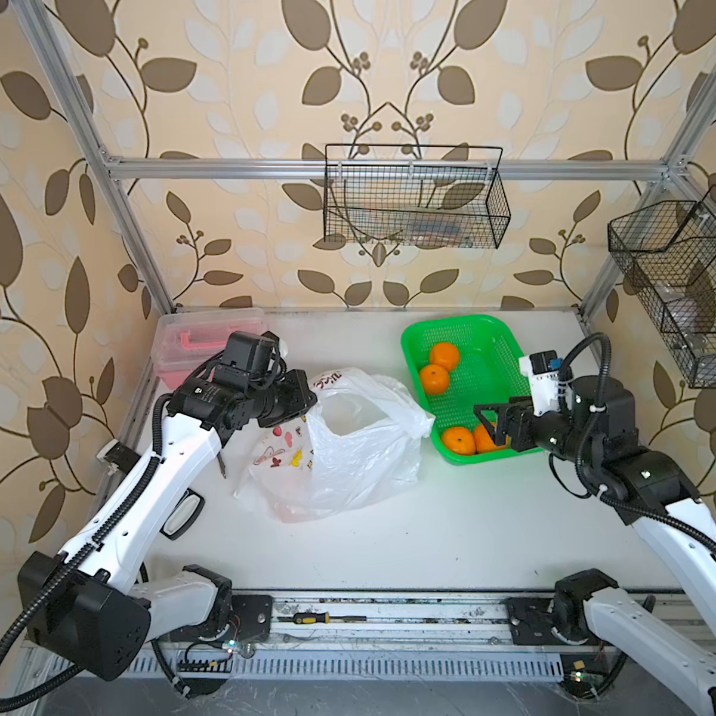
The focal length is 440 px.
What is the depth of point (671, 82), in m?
0.826
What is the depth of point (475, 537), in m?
0.835
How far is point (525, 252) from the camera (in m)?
1.126
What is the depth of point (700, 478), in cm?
86.8
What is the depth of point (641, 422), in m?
1.049
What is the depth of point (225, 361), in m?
0.583
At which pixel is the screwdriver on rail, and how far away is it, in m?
(303, 618), 0.744 m
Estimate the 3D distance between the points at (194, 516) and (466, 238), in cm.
77.5
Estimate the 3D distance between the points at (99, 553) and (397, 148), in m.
0.871
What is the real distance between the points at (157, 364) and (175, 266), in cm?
30.6
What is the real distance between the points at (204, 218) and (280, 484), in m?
0.655
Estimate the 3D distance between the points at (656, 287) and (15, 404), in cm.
116.2
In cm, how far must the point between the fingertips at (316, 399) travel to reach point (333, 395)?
3.4
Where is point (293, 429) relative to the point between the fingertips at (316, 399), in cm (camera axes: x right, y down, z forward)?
-4.9, 6.5, 6.4
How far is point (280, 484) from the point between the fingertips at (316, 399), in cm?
18.2
